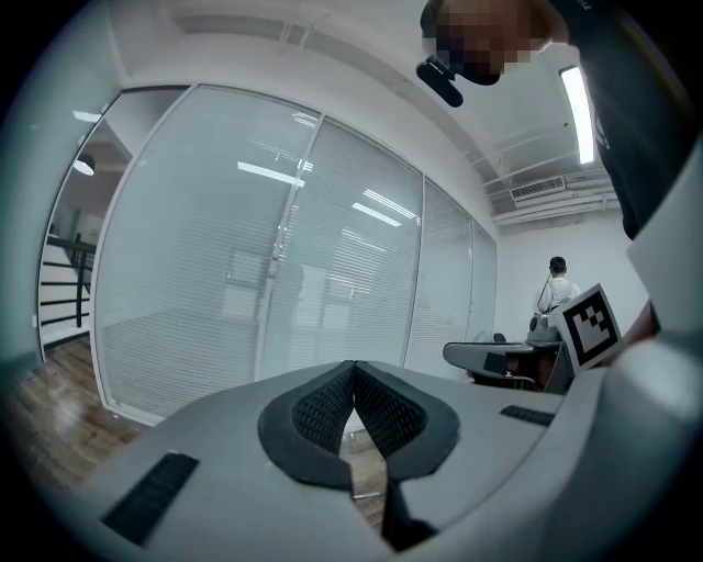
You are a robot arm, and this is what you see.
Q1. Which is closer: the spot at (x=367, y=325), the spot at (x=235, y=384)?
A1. The spot at (x=235, y=384).

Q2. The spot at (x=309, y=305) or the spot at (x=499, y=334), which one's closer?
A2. The spot at (x=309, y=305).

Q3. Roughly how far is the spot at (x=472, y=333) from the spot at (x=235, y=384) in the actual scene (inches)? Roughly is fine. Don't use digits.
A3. One hundred three inches.

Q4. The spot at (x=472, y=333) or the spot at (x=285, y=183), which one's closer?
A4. The spot at (x=285, y=183).

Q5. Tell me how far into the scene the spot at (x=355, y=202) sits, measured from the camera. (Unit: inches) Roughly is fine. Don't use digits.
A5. Forty-four inches.

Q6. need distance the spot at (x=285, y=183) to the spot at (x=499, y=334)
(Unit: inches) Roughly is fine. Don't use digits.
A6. One hundred thirty-five inches.

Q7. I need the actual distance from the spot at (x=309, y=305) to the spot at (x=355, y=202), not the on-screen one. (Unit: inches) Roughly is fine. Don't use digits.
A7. Thirty inches.

